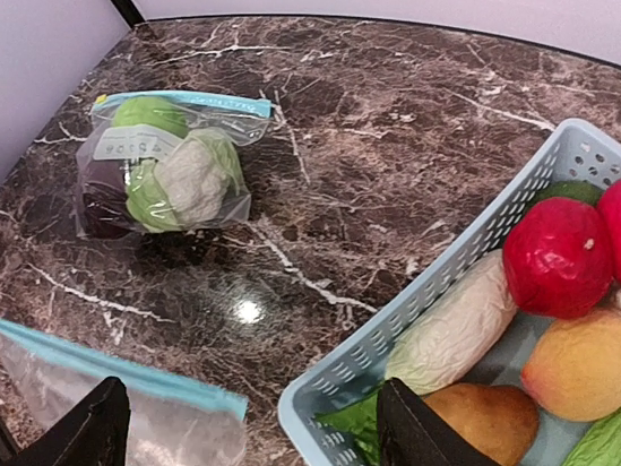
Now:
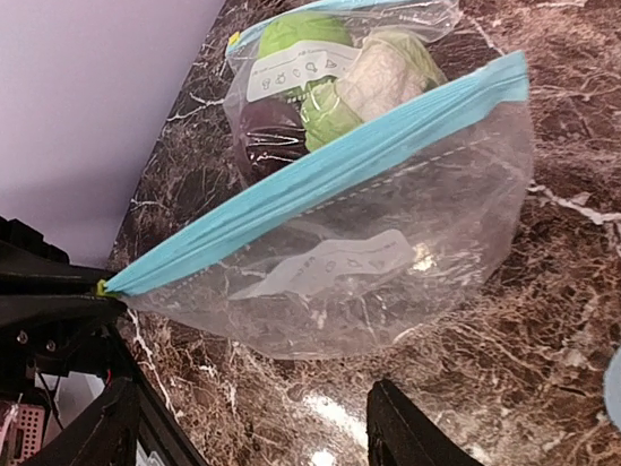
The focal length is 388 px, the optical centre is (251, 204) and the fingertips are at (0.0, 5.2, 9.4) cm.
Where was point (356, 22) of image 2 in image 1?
[189, 117]
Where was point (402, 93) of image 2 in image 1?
[202, 181]
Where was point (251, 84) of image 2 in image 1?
[99, 145]
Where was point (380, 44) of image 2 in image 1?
[196, 142]
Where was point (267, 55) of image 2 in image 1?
[117, 127]
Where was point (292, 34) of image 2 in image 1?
[139, 115]
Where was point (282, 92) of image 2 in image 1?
[118, 159]
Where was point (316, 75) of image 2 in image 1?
[144, 154]
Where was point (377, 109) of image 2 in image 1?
[179, 189]
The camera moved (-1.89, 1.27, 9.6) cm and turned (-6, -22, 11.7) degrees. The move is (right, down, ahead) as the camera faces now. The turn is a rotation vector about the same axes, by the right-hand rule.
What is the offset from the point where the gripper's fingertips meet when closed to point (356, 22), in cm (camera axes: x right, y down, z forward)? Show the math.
Match in image 1: (189, 117)
Lens distortion: too large to triangulate
Depth ≈ 26.0 cm
Right of the camera ≈ 7.8 cm
Down from the camera ≈ -13.6 cm
Offset = (right, down, depth) - fingertips = (7.8, -13.6, 26.0) - (0.0, 5.2, 9.4) = (7.8, -18.8, 16.6) cm
Would closing now pinch that exact spot? no
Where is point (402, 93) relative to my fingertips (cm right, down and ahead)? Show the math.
Match in image 1: (202, 181)
Lens distortion: too large to triangulate
Depth ≈ 23.1 cm
Right of the camera ≈ 9.7 cm
Down from the camera ≈ -7.2 cm
Offset = (right, down, depth) - fingertips = (9.7, -7.2, 23.1) - (0.0, 5.2, 9.4) = (9.7, -12.4, 13.7) cm
Would closing now pinch that exact spot? no
